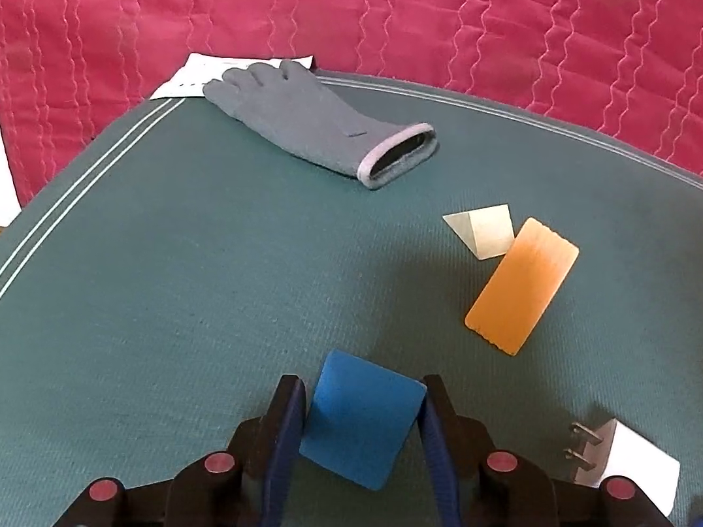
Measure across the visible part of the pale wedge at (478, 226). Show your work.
Actual size ~ 2.8 cm
Opposite edges: (475, 209), (484, 259)
Apparent size = sqrt((484 - 475)**2 + (259 - 209)**2) = 51 px
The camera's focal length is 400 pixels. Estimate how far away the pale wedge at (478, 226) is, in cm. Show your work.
Distance from the camera = focal length * actual size / apparent size = 400 * 2.8 / 51 = 22.0 cm
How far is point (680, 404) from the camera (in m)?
0.161
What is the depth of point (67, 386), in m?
0.133
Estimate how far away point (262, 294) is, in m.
0.182
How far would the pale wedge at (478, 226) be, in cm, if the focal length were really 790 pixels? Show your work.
Distance from the camera = focal length * actual size / apparent size = 790 * 2.8 / 51 = 43.4 cm
